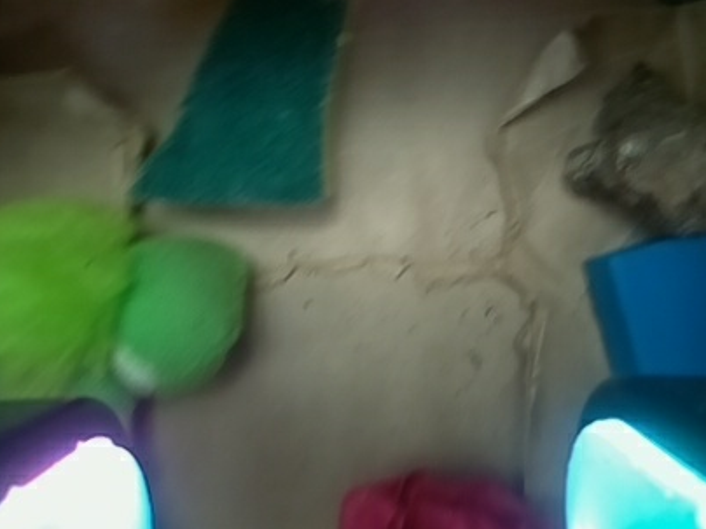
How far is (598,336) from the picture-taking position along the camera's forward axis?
0.148 meters

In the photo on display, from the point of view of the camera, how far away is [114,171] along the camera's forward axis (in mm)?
141

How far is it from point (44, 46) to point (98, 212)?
5.8cm

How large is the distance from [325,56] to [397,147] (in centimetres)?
3.6

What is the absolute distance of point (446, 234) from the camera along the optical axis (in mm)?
150

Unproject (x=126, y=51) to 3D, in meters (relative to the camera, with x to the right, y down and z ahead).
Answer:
(-0.060, -0.056, 0.146)

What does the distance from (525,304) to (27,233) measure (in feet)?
0.379

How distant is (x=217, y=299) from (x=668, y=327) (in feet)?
0.338

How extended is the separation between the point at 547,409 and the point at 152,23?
0.141 meters

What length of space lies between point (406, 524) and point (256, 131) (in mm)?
90

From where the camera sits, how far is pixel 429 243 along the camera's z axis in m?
0.150

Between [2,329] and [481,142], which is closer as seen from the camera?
[2,329]

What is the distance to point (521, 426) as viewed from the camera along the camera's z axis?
0.147m

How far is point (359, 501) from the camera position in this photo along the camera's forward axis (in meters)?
0.128

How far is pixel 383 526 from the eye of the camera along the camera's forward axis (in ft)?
0.403

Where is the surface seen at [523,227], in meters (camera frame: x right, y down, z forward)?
(0.044, -0.009, 0.150)

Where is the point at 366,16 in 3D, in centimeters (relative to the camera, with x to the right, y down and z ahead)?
(0.4, -6.6, 15.1)

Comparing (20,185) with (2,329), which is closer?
(2,329)

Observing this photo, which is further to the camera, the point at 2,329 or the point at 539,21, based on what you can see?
the point at 539,21

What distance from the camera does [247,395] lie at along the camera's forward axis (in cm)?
14.7

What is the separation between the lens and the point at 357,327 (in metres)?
0.149
